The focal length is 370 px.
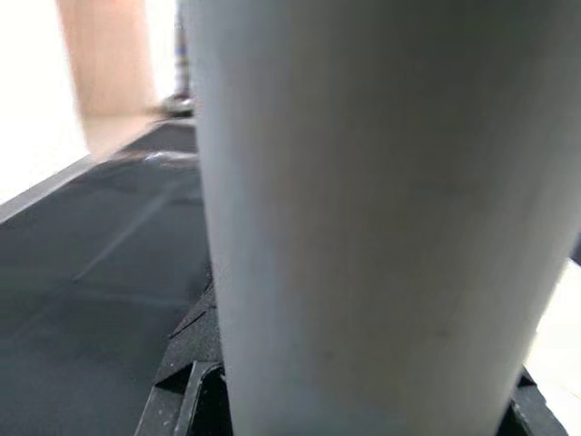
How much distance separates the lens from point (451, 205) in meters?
0.04

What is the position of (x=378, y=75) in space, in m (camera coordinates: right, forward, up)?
(0.008, 0.035, 0.013)

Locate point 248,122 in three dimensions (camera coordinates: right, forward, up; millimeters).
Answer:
(-5, 40, 10)

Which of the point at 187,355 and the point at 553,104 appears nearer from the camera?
the point at 553,104

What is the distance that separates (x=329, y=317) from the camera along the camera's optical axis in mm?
48

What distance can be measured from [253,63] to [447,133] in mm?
21

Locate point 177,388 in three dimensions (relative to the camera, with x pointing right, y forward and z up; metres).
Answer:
(-0.020, 0.063, -0.030)

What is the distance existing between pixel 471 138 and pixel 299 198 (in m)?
0.02

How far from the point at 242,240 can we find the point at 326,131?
18mm

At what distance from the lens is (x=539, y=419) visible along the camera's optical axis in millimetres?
60

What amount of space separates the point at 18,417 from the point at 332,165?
32.6 centimetres

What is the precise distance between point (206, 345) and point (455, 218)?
47mm

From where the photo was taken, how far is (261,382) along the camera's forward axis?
0.06 metres

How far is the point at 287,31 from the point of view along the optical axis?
3.5 cm

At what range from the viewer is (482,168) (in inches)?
1.53

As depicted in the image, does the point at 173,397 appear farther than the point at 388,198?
Yes

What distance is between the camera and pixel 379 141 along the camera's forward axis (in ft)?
0.12

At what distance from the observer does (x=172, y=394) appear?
6.2 cm

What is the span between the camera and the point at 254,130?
0.133 ft
